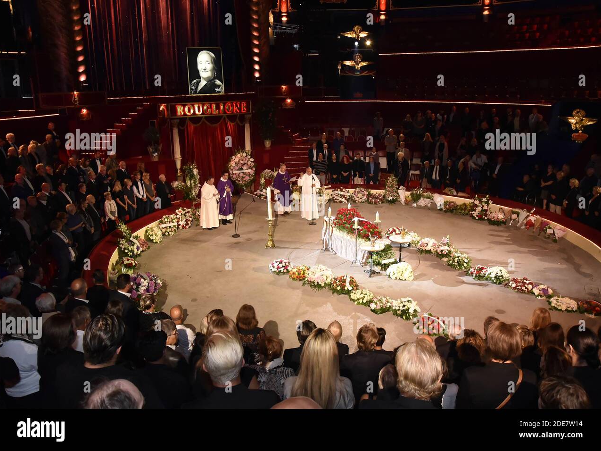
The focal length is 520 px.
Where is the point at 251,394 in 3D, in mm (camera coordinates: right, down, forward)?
(-327, 1124, 3486)

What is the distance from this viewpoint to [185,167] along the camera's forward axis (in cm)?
1657

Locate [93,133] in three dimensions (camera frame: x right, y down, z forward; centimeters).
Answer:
(-707, -312, 1780)

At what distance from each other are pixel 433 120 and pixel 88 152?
13282mm

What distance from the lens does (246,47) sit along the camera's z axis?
22513 mm

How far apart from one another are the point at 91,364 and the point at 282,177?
40.7 feet

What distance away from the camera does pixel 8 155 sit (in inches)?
499

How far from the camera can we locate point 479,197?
635 inches

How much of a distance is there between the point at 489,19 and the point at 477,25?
1.92ft

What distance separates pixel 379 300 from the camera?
9.73 m

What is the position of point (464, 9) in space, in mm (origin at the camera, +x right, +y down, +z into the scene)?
(7348, -9710, 23495)

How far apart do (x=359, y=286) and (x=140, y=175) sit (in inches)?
294

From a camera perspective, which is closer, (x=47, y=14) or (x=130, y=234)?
(x=130, y=234)

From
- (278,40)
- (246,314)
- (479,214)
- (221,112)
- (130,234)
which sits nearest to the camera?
(246,314)

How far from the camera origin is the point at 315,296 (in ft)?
34.2

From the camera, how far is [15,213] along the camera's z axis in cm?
966

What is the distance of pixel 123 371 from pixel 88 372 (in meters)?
0.31

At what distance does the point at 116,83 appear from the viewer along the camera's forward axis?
811 inches

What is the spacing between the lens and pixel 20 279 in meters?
7.24

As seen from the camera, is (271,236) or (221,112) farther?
(221,112)

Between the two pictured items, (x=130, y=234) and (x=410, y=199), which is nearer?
(x=130, y=234)

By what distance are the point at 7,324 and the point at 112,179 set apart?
9.02 metres

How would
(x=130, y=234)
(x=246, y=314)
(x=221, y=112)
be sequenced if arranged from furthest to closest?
(x=221, y=112) → (x=130, y=234) → (x=246, y=314)
